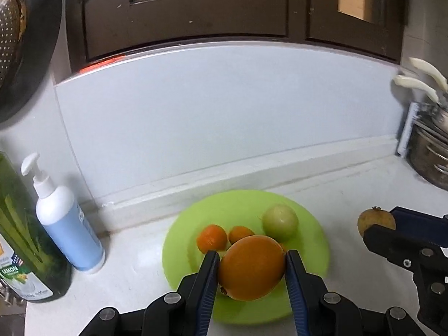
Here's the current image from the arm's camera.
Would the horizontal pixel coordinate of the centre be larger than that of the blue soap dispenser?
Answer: Yes
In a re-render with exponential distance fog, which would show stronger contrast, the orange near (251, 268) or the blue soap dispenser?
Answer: The orange
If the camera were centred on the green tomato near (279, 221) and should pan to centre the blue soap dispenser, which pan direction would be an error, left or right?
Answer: Right
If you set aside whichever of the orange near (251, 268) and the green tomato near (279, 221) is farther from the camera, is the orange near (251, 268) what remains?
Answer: Yes
